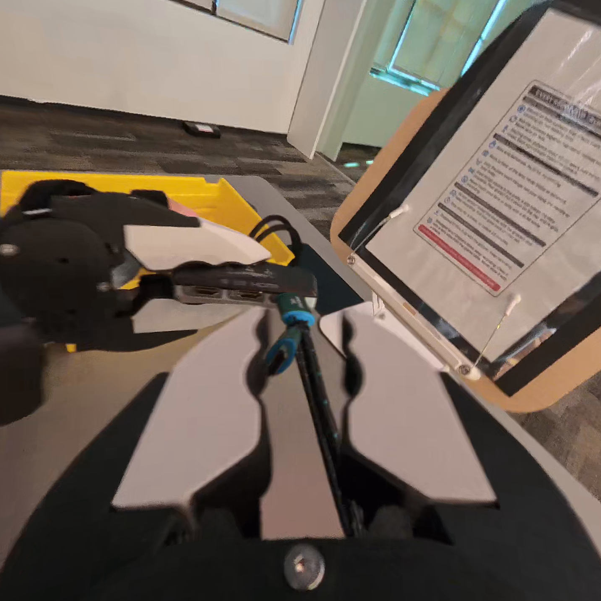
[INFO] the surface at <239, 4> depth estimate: 2.74 m.
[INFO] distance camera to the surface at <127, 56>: 2.47 m.
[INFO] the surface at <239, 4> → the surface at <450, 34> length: 2.84 m.
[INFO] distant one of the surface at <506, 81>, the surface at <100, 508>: The surface at <506, 81>.
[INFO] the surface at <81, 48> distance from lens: 2.31 m.
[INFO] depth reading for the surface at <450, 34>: 4.24 m.
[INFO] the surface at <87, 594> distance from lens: 0.05 m.
